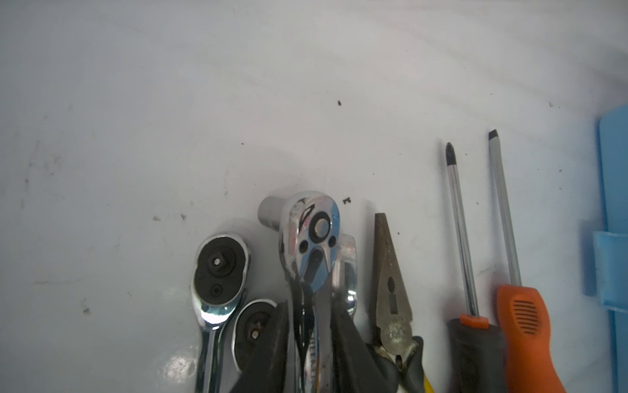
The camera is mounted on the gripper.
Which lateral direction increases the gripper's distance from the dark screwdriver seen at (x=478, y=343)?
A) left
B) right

A

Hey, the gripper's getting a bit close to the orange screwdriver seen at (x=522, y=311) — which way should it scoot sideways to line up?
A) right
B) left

A

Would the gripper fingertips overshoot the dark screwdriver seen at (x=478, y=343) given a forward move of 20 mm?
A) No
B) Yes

B

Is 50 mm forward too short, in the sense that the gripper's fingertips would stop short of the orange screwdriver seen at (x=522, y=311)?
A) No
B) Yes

A

